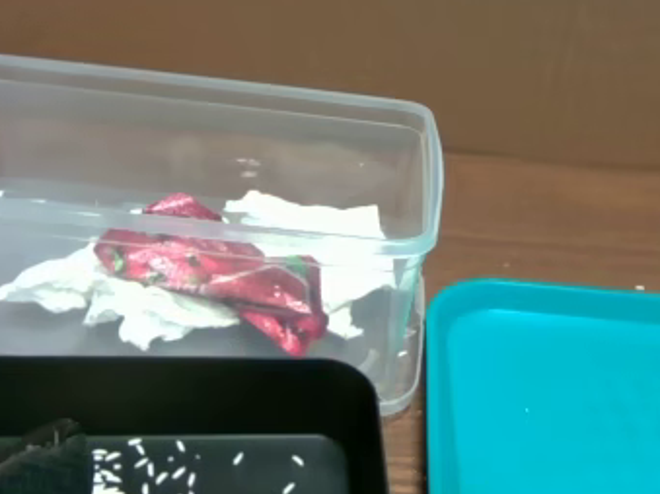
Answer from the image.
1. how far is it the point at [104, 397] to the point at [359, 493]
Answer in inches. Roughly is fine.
I'd say 5 inches.
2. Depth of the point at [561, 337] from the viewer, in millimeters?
I'd say 376 millimeters.
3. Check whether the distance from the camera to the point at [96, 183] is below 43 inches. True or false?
True.
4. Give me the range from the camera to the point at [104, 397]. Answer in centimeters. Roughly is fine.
Estimated at 30 centimeters.
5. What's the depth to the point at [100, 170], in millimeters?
About 465 millimeters from the camera.
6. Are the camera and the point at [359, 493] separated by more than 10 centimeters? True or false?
True.
